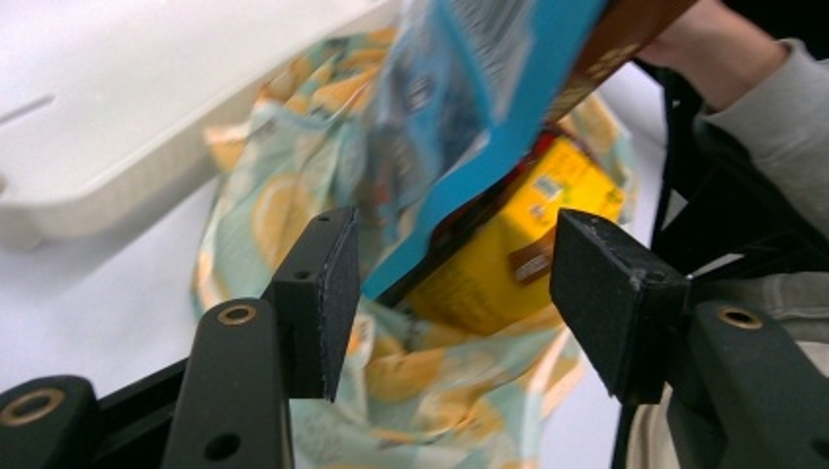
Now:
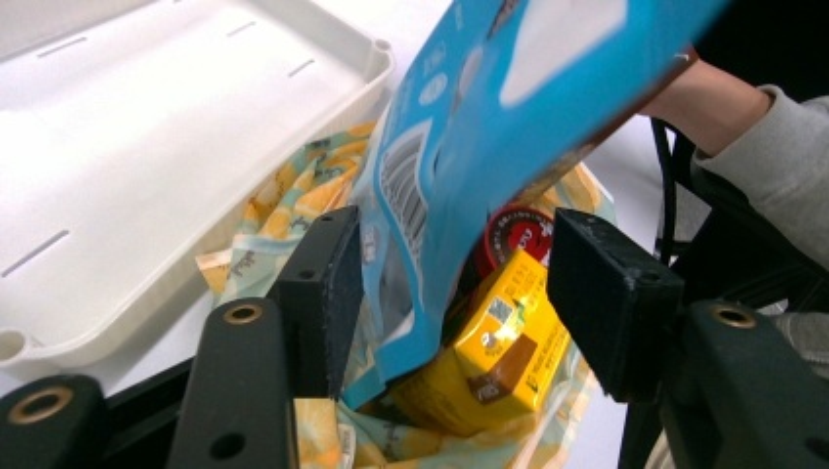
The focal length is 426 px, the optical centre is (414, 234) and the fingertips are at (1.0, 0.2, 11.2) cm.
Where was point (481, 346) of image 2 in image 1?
[529, 216]
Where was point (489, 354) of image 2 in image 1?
[539, 223]
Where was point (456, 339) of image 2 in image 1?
[502, 207]
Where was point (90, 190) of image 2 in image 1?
[79, 59]
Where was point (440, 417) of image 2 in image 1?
[465, 313]
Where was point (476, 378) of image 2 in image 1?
[520, 251]
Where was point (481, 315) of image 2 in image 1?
[527, 189]
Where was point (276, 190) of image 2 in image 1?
[290, 82]
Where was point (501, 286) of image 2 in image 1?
[546, 165]
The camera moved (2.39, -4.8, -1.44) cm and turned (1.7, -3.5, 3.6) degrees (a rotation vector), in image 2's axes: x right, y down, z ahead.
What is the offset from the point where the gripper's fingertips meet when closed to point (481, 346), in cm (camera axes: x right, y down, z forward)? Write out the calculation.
Match in image 1: (529, 216)
Lens distortion: small
Corrected for the turn = (529, 216) rotated by (-1.7, 3.5, -3.6) degrees = (556, 220)
Disparity in y = 220 − 346 = -126 px
Pixels from centre = 220 − 234 = -14 px
Depth = (focal length × move down − pixels from centre × move ahead) ÷ disparity = (426 × (-4.8) − (-14) × (-1.44)) ÷ (-126) = (-2044.8 − 20.16) ÷ (-126) = -2064.96 ÷ (-126) = 16.4 cm
Right of the camera = (x − centre x) × depth ÷ focal length = (481 − 414) × 16.4 ÷ 426 = 2.6 cm
Down from the camera = (y − centre y) × depth ÷ focal length = (346 − 234) × 16.4 ÷ 426 = 4.3 cm
From the fingertips = (right, down, depth) − fingertips = (2.6, 4.3, 16.4) − (1.0, 0.2, 11.2) = (1.6, 4.1, 5.2) cm
Between the fingers? no
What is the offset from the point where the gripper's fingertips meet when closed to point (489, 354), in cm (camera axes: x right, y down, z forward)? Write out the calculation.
Match in image 1: (539, 223)
Lens distortion: small
Corrected for the turn = (539, 223) rotated by (-1.7, 3.5, -3.6) degrees = (567, 227)
Disparity in y = 227 − 354 = -127 px
Pixels from centre = 227 − 234 = -7 px
Depth = (focal length × move down − pixels from centre × move ahead) ÷ disparity = (426 × (-4.8) − (-7) × (-1.44)) ÷ (-127) = (-2044.8 − 10.08) ÷ (-127) = -2054.88 ÷ (-127) = 16.2 cm
Right of the camera = (x − centre x) × depth ÷ focal length = (489 − 414) × 16.2 ÷ 426 = 2.9 cm
Down from the camera = (y − centre y) × depth ÷ focal length = (354 − 234) × 16.2 ÷ 426 = 4.6 cm
From the fingertips = (right, down, depth) − fingertips = (2.9, 4.6, 16.2) − (1.0, 0.2, 11.2) = (1.9, 4.4, 5.0) cm
Between the fingers? no
